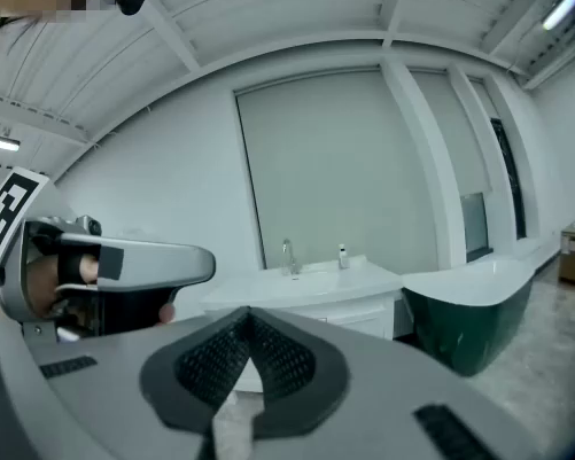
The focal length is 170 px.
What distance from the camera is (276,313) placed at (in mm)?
96

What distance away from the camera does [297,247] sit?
1.369 m

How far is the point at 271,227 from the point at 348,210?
2.031ft

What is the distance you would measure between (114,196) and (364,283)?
246.4 cm

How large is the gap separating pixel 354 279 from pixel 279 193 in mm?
845

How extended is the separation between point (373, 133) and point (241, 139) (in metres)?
1.123

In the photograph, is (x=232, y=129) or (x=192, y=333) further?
(x=232, y=129)

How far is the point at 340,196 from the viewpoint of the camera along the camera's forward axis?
1339 millimetres

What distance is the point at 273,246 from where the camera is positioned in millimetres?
1384

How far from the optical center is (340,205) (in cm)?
134.0

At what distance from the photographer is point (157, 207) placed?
4.297ft

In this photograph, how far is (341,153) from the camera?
1333 mm

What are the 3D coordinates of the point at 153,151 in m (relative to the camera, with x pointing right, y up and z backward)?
(-1.310, 0.788, -1.309)

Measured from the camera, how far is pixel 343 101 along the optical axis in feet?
4.349

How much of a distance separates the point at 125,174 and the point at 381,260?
2.638 meters

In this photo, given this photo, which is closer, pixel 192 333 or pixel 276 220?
pixel 192 333

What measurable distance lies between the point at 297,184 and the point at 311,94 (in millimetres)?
874

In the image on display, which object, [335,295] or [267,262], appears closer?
[335,295]

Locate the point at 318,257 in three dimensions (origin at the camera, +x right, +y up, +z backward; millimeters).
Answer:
(244, -215, -1356)

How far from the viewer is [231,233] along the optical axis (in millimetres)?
1261

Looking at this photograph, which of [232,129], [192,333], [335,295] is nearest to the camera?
[192,333]

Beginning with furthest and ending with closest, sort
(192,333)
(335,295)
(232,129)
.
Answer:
(232,129), (335,295), (192,333)

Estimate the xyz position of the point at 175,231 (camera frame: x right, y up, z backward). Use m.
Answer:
(-0.964, -0.014, -1.296)
